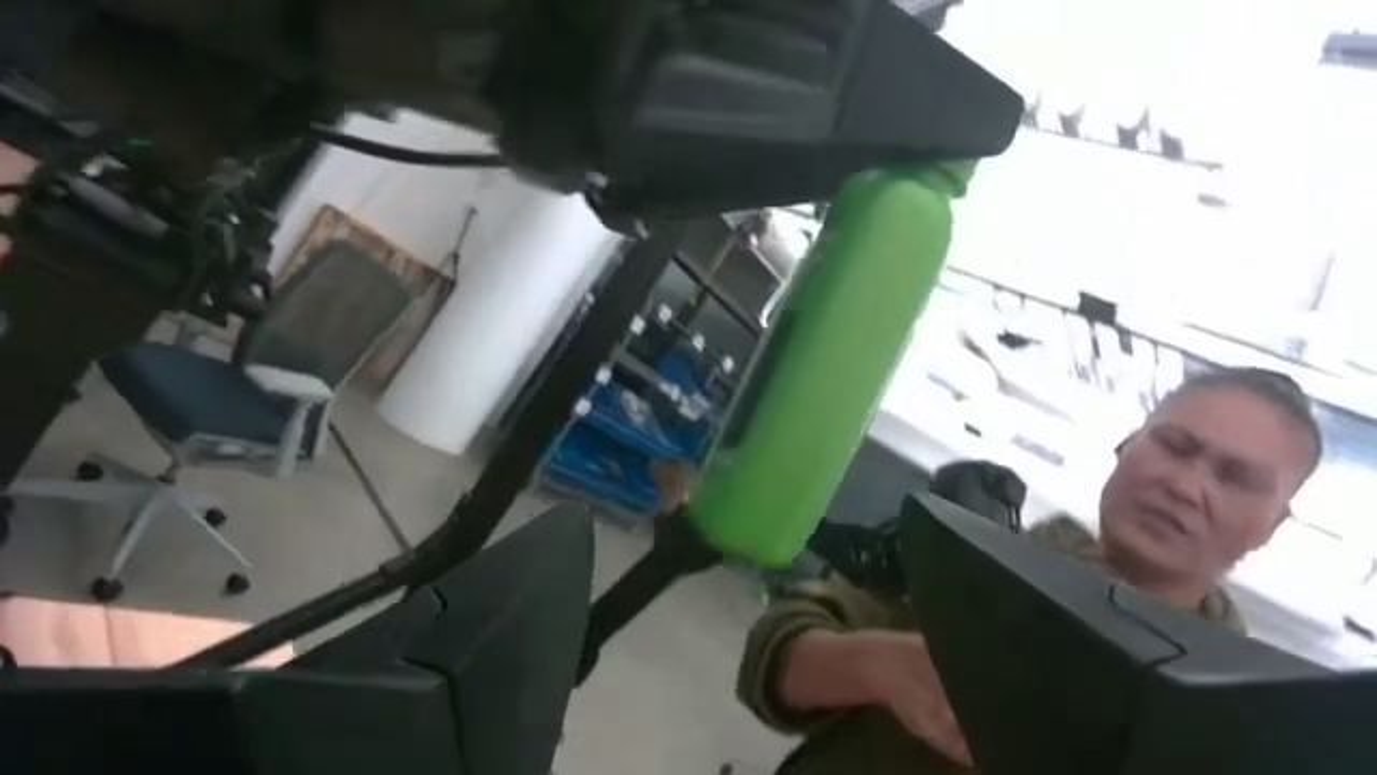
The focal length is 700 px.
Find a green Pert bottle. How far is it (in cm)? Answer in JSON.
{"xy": [863, 283], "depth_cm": 13.3}
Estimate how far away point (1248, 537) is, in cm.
76.2
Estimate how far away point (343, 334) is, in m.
2.254
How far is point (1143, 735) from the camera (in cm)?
5.8
